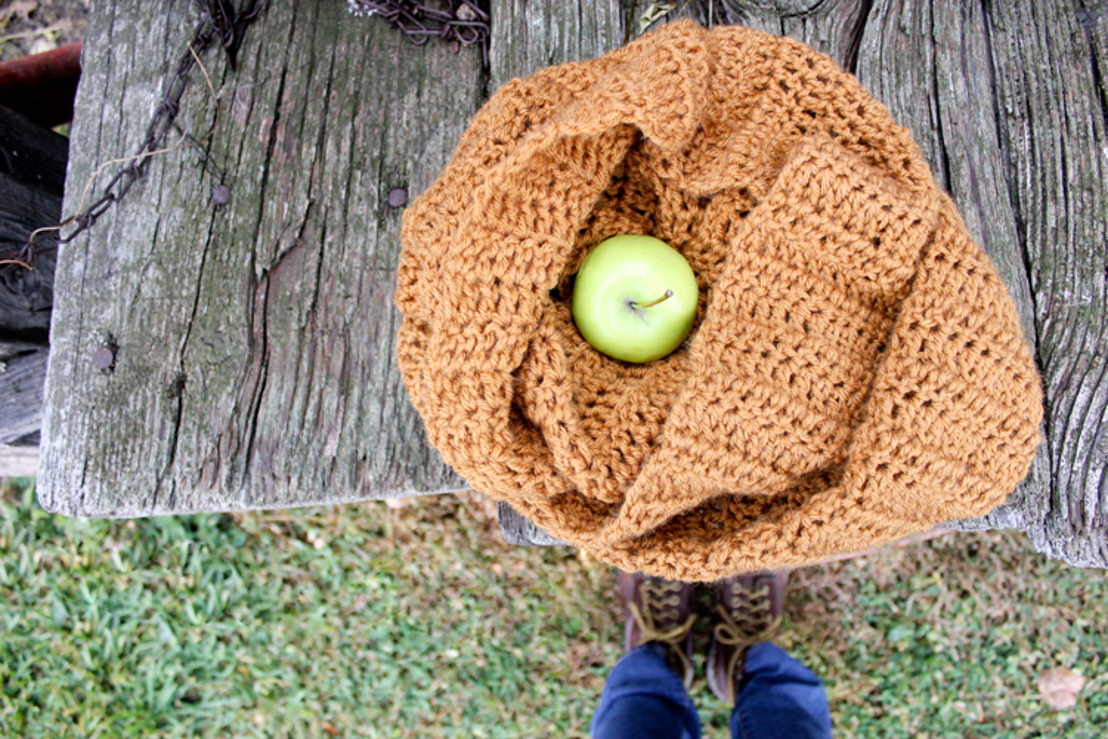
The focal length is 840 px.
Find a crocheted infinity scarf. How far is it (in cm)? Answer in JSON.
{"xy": [777, 340], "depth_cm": 49.7}
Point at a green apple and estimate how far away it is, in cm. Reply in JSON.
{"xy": [634, 299], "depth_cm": 50.4}
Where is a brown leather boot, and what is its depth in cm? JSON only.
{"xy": [743, 625], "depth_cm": 94.8}
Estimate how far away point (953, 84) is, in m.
0.59
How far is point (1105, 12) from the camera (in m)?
0.60
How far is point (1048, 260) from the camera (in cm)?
57.6
